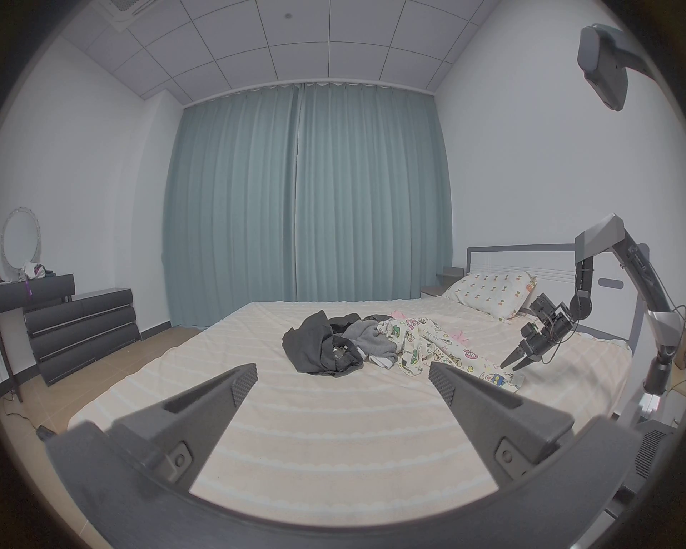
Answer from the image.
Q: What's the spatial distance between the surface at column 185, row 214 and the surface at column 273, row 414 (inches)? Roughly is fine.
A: roughly 89 in
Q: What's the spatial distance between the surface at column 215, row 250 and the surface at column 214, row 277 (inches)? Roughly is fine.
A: roughly 11 in
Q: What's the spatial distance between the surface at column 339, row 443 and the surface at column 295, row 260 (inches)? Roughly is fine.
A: roughly 63 in
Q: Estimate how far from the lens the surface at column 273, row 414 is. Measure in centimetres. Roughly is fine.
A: roughly 36 cm
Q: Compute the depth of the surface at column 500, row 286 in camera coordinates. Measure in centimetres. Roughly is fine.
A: roughly 101 cm
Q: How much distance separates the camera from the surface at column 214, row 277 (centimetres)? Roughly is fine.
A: roughly 171 cm
